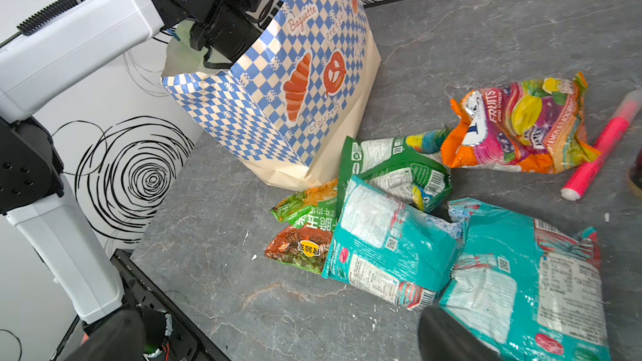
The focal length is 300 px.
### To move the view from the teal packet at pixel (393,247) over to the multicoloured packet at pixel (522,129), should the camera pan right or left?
Right.

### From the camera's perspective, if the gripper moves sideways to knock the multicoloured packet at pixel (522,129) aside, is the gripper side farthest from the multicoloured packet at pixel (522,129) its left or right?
Left.

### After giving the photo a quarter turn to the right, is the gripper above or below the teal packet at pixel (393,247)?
Above.

